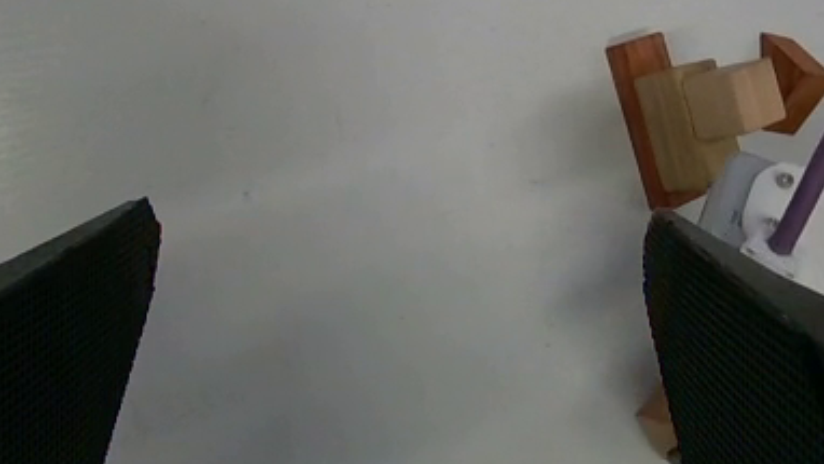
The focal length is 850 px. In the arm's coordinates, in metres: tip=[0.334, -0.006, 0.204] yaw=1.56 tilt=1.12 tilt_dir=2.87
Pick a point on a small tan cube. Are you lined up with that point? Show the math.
Small tan cube: pixel (736, 102)
Going straight down, the gripper lands at: (169, 240)
Gap right in the image ≈ 0.230 m
Gap up in the image ≈ 0.065 m
Image right, in the arm's axes = (cos(yaw), sin(yaw)) = (cos(1.56), sin(1.56)) = (0.011, 1.000)
Image up, in the arm's axes = (-sin(yaw), cos(yaw)) = (-1.000, 0.011)
Move = gap right × image right + gap up × image up = 0.230 × (0.011, 1.000) + 0.065 × (-1.000, 0.011) = (-0.062, 0.231) m
New position = tip + move = (0.334, -0.006) + (-0.062, 0.231) = (0.272, 0.225) m
Distance to move = √((-0.062)² + 0.231²) = 0.239 m
Lined up (within 0.02 m)? 0.239 ≥ 0.02, so no
